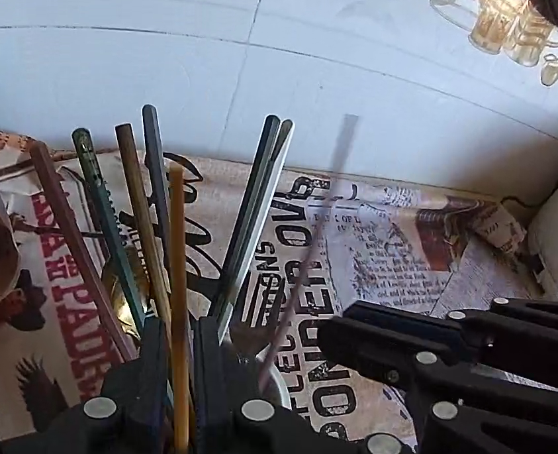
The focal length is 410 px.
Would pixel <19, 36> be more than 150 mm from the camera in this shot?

yes

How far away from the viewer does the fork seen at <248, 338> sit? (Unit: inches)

13 in

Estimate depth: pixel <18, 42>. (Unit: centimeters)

24 cm

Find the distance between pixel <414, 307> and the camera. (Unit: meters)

0.42 m

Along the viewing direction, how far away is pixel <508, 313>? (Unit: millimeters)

149 mm

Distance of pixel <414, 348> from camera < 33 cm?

yes

